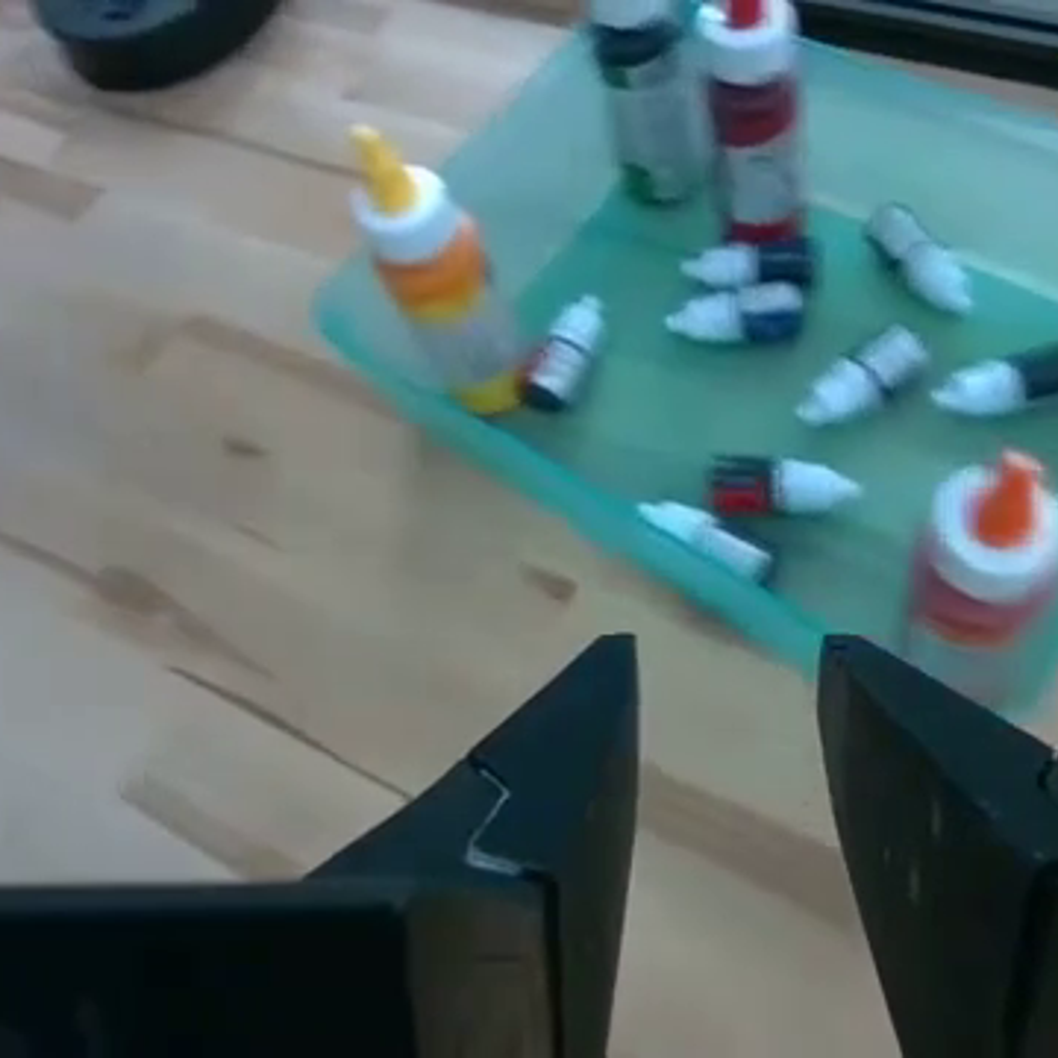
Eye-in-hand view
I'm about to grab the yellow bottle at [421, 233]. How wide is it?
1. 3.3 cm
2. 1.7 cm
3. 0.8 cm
1

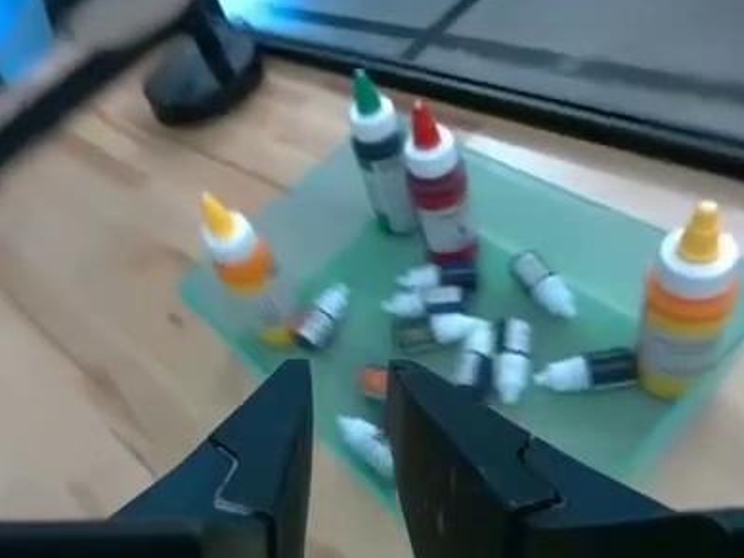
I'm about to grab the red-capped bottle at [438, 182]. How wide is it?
3.2 cm

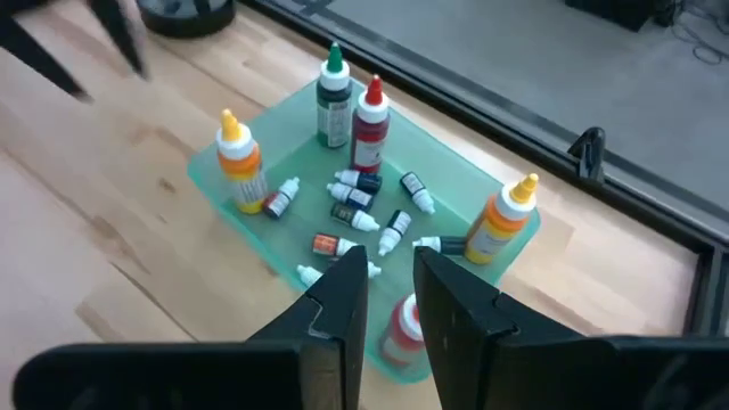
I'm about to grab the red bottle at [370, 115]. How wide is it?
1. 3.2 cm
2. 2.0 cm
1

